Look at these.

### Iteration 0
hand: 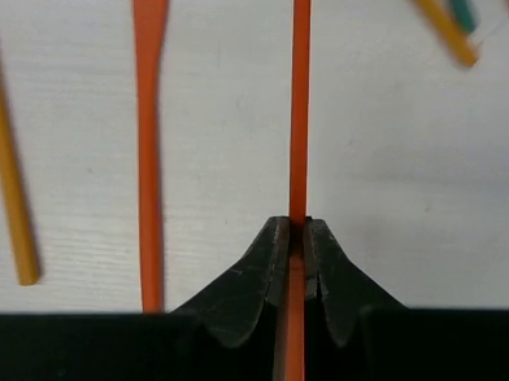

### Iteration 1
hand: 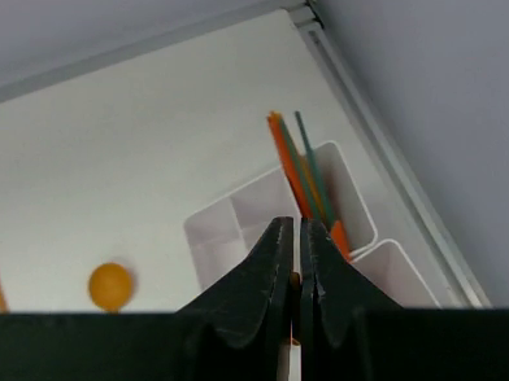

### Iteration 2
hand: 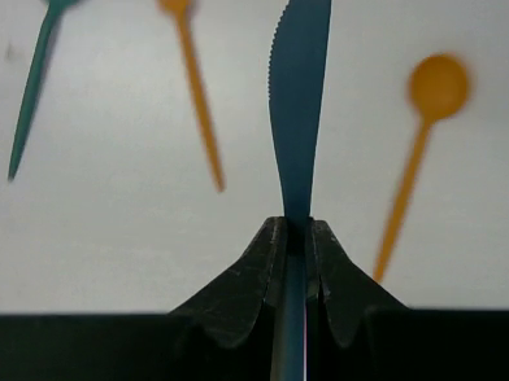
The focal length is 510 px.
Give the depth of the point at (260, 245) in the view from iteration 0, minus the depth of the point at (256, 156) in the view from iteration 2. -0.221 m
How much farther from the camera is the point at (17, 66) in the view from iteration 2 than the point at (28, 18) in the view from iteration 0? 0.174 m
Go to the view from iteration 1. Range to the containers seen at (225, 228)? 0.509 m
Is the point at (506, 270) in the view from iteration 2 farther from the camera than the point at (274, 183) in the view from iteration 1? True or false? false
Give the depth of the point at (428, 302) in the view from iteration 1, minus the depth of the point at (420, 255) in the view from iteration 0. 0.161 m
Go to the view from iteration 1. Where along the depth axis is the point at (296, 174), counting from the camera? 0.428 m
